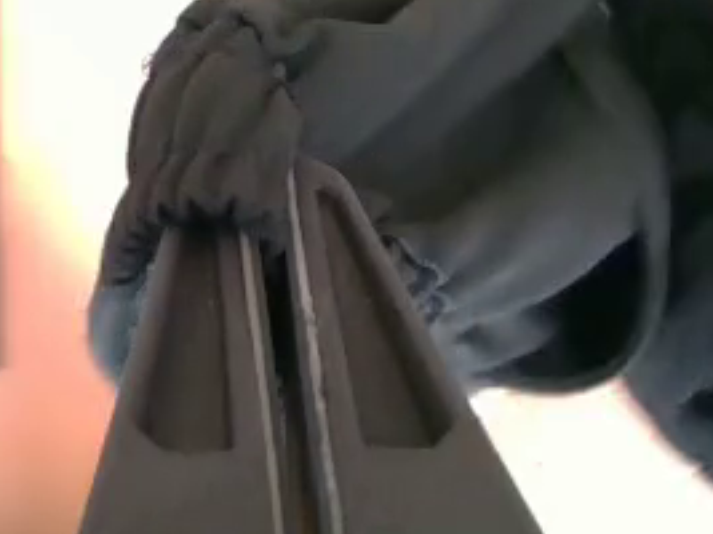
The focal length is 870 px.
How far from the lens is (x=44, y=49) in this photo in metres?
0.786

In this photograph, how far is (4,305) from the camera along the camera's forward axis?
0.781 meters

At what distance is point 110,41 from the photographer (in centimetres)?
77.9

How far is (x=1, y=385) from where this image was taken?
77.9cm

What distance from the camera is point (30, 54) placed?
2.583 feet

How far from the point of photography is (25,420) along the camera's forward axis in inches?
30.53
